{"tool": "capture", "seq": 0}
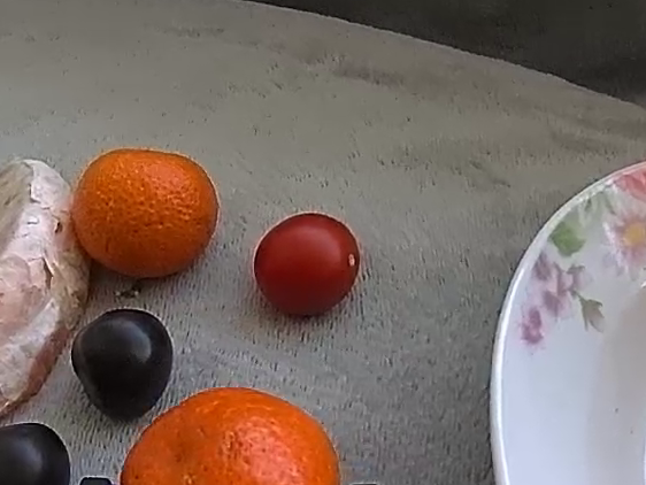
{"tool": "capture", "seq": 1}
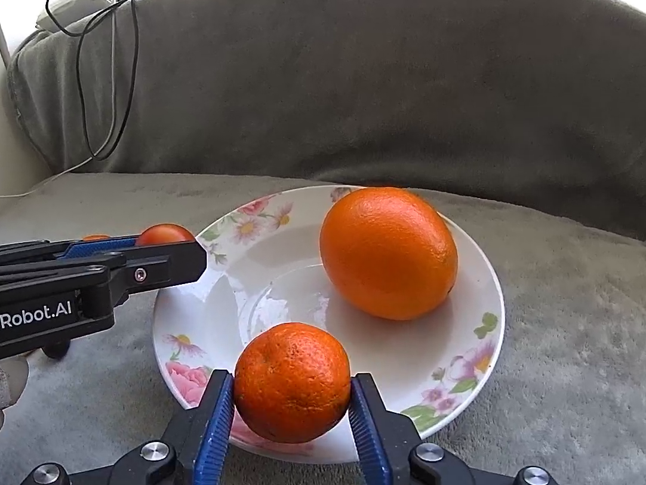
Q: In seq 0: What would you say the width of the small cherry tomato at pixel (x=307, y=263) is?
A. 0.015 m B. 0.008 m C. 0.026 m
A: C
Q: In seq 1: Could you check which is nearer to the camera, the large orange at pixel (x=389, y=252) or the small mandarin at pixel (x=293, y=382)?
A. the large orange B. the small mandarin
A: B
